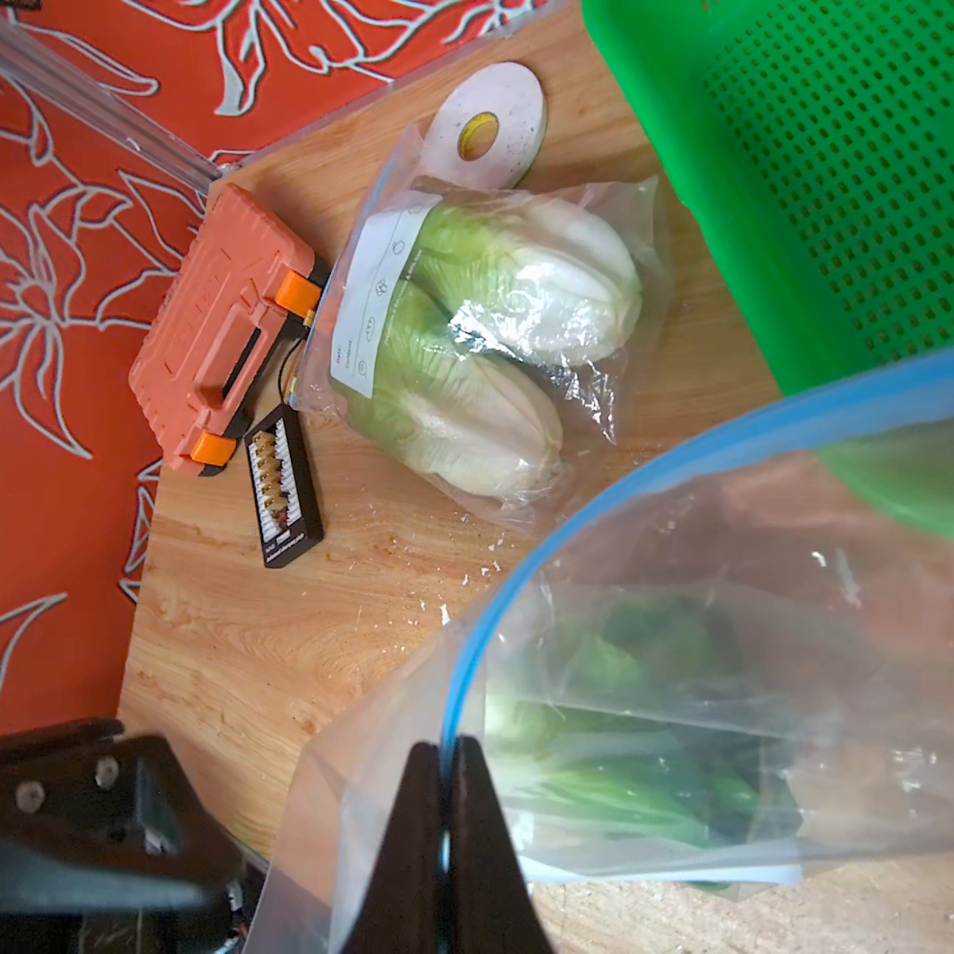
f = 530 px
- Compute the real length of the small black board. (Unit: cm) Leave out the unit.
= 14.5
